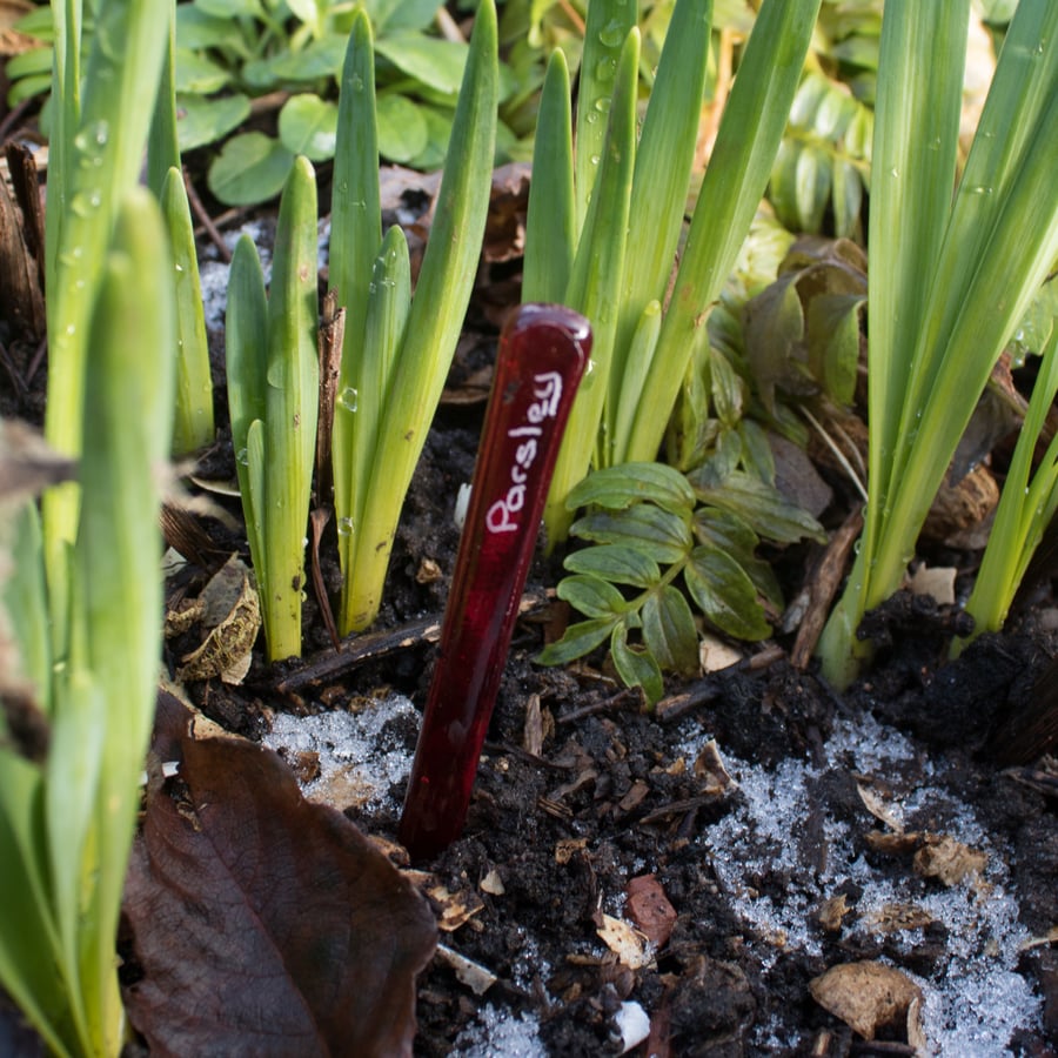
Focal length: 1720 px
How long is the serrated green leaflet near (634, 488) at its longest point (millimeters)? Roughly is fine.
about 29 mm
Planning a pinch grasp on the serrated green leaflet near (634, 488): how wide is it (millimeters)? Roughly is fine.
about 10 mm
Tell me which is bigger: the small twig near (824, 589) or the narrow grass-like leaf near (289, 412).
the narrow grass-like leaf
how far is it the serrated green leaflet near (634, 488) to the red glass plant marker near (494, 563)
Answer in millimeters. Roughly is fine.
about 108 mm
